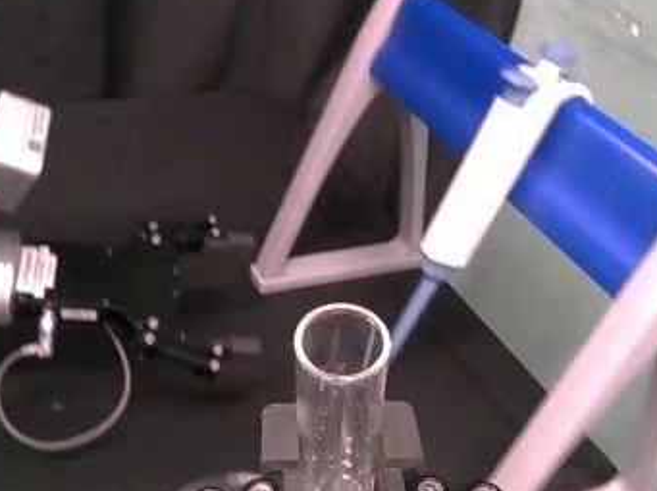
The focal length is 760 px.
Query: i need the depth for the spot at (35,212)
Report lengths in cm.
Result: Approx. 69.0 cm
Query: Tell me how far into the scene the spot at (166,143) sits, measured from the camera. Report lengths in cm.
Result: Approx. 82.4 cm
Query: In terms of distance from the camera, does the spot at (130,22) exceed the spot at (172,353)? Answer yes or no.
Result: Yes
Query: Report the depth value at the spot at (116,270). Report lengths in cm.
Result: Approx. 46.8 cm
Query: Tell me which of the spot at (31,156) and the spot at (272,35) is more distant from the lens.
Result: The spot at (272,35)
